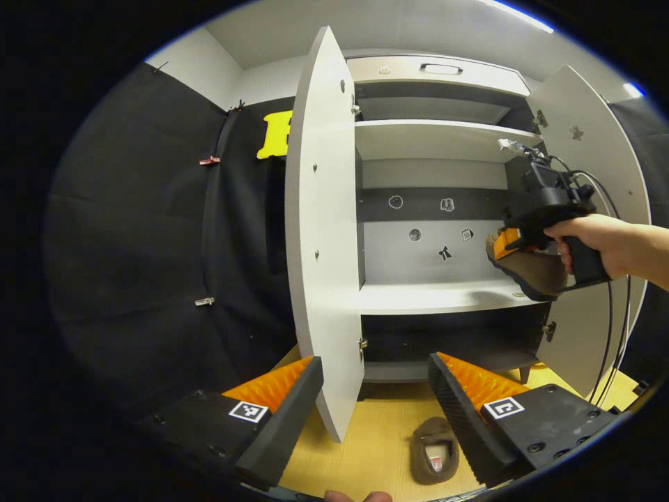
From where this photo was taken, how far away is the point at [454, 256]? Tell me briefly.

63.7 cm.

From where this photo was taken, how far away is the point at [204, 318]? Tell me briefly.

87.5 cm.

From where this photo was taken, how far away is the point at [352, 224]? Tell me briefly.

40.2 cm.

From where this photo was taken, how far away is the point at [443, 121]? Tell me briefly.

38.3 cm.

